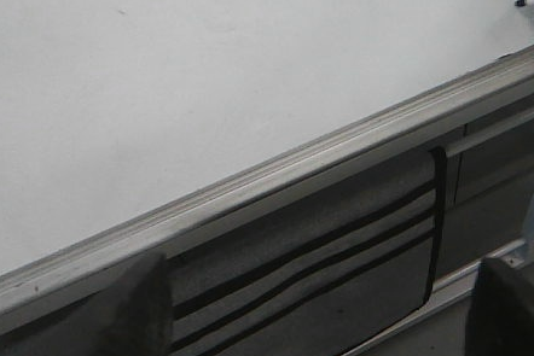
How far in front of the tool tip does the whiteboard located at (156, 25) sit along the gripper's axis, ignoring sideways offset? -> Something like 20.2cm.
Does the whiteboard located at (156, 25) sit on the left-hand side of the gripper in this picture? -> yes
